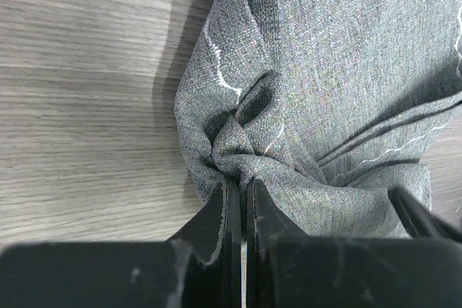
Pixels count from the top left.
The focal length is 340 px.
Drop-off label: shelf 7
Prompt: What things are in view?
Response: In view are a crumpled grey cloth with pale stitching, a wood-grain surface, black gripper fingers, and a blurry dark shape at the right edge.

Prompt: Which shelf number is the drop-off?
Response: The drop-off is shelf 7.

Prompt: The napkin at pixel [351, 47] is how far from the camera (centimetres)? Round it.
Response: approx. 18 cm

Prompt: Need the left-right offset of the napkin at pixel [351, 47] wrt the fingertips. (Unit: centimetres) Round it.
Response: 6 cm to the right

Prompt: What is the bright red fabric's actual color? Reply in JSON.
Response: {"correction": "the fabric is not bright red", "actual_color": "grey"}

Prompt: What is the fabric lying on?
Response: The fabric is lying on a surface with a wood-grain pattern.

